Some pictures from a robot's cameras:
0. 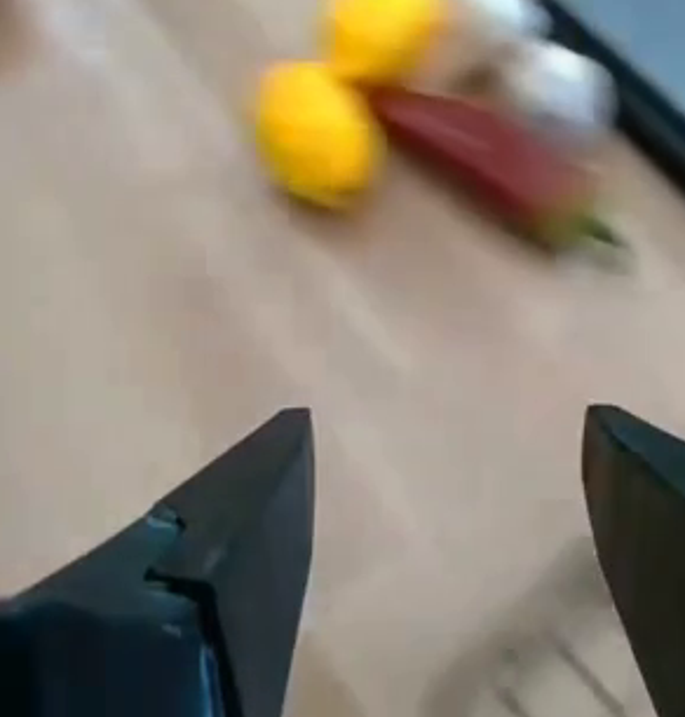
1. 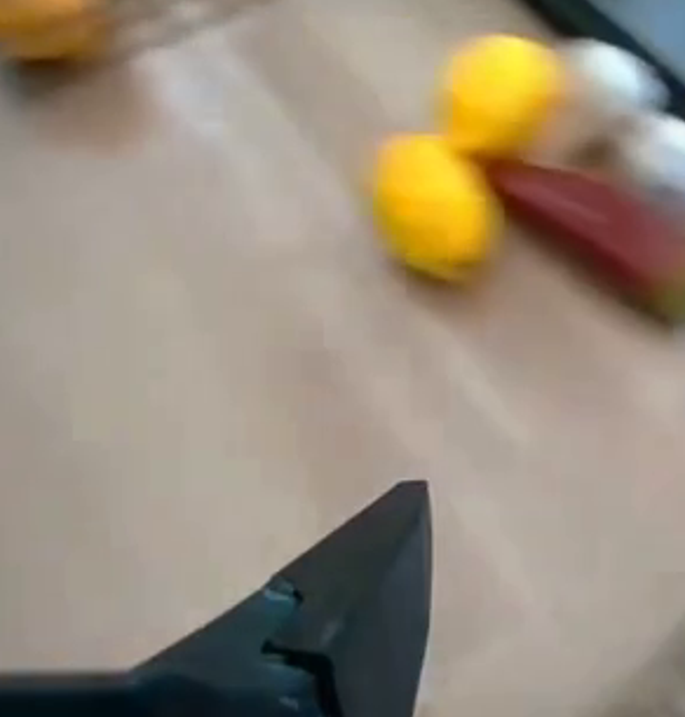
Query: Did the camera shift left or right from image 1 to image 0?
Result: right
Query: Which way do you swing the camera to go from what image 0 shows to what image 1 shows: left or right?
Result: left
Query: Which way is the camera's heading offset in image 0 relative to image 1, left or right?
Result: right
